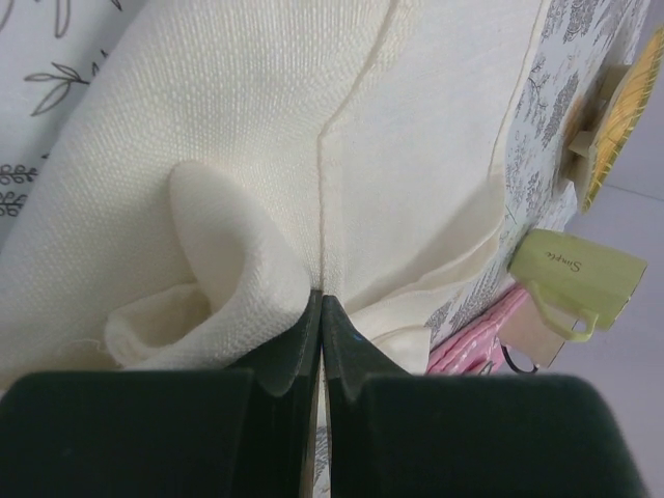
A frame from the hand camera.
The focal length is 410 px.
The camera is 3 in above the table.
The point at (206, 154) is 0 in above the table.
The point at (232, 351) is 1 in above the table.
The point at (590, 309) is 4 in above the table.
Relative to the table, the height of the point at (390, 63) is 0 in.
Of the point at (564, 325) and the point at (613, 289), the point at (564, 325) is lower.
